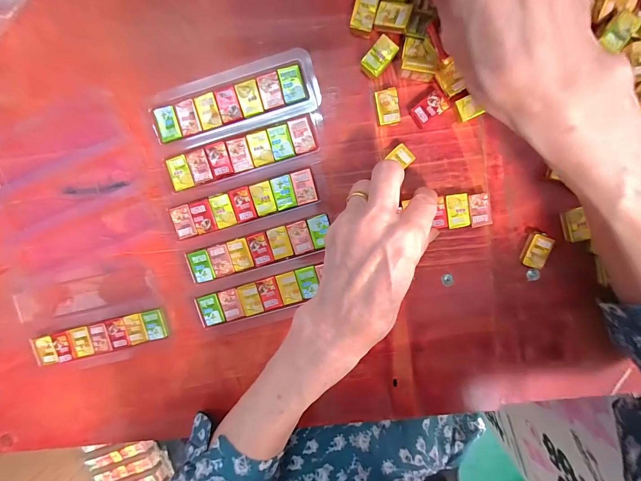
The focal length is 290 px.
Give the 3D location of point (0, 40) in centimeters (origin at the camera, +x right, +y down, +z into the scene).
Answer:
(-25.9, -16.1, 23.4)

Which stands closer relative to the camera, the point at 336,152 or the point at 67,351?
the point at 336,152

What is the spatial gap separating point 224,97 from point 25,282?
23.9cm

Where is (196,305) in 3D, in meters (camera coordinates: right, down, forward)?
(-0.105, 0.055, 0.243)

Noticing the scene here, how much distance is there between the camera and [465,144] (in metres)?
0.226

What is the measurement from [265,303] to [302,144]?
0.131m

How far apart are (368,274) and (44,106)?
0.985 ft

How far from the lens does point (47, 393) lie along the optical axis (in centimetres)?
27.3

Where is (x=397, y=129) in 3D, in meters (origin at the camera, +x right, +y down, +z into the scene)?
(0.061, -0.087, 0.227)

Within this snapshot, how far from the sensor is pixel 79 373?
0.266m

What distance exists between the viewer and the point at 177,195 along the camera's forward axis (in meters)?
0.233

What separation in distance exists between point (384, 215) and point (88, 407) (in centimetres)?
31.9

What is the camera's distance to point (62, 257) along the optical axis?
0.827 ft

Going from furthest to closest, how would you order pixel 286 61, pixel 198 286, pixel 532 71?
pixel 198 286 > pixel 286 61 > pixel 532 71

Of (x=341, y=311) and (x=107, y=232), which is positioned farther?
(x=107, y=232)

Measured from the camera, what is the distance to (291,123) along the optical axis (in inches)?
8.78

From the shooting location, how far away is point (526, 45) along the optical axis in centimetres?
13.7

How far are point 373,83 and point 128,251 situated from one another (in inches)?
9.61

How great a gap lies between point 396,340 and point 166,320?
0.199 metres

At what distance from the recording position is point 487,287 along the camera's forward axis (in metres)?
0.238

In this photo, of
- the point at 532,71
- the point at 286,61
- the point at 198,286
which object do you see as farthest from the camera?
the point at 198,286

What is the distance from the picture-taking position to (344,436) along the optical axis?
0.262m

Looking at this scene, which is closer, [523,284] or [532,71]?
[532,71]
